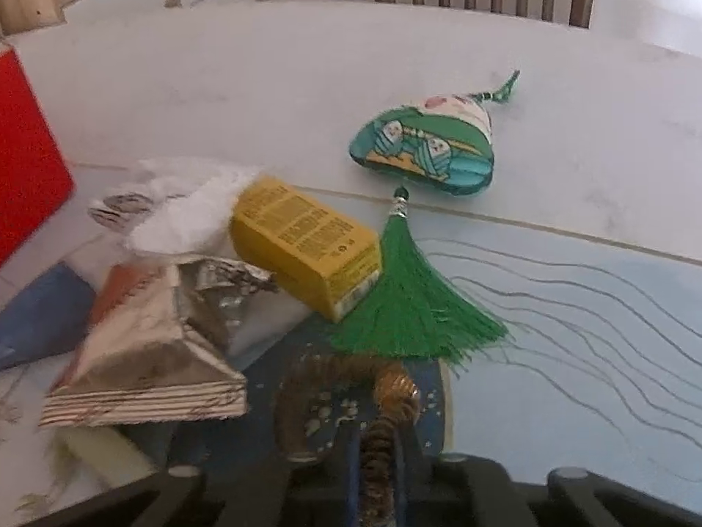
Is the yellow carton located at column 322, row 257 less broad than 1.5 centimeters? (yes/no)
No.

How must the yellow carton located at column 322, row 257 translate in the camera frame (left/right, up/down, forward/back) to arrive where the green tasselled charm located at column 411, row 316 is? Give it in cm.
Right by 3.5 centimeters / down by 2.3 centimeters / forward by 1.6 centimeters.

